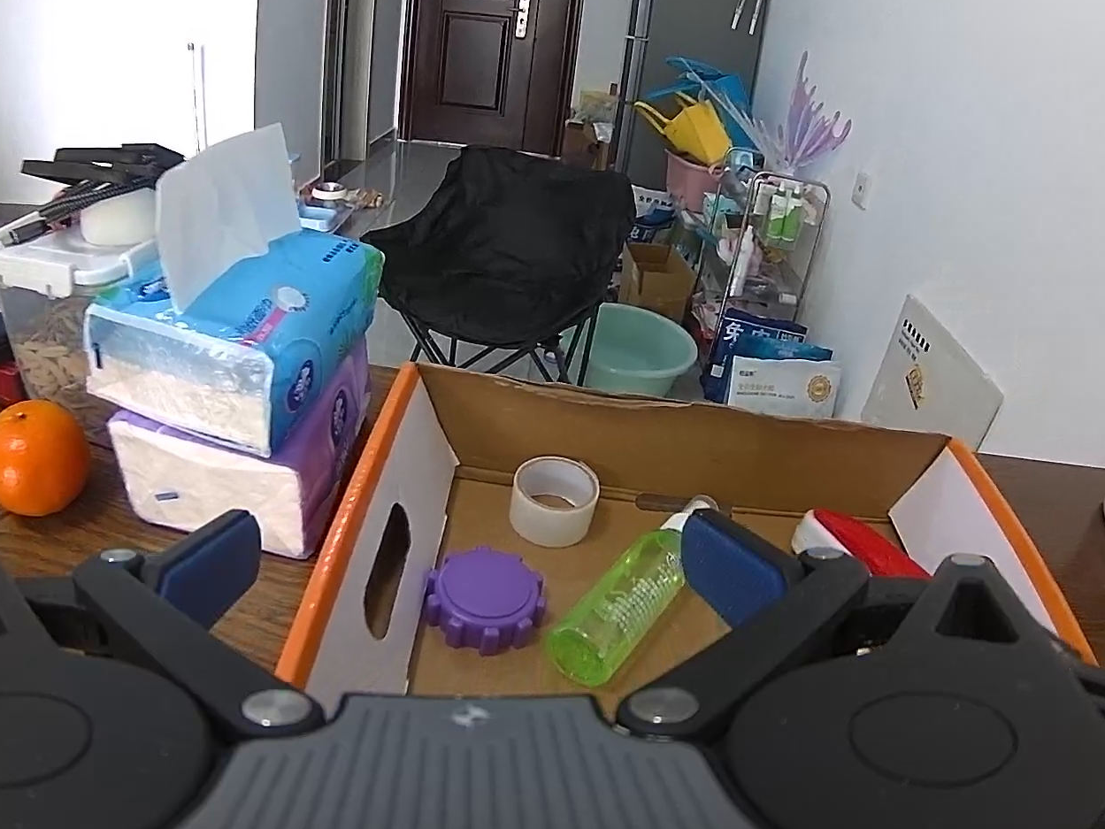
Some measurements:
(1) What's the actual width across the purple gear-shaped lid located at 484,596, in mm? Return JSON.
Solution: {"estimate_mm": 52}
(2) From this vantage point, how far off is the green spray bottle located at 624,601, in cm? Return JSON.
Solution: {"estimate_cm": 25.9}
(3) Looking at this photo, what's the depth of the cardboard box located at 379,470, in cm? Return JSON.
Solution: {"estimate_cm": 26.8}
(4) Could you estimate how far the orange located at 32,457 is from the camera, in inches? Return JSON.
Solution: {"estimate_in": 10.9}
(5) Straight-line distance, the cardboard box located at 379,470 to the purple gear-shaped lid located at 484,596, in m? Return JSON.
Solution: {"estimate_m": 0.072}
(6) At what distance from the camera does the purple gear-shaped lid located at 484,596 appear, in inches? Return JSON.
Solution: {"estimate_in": 10.7}
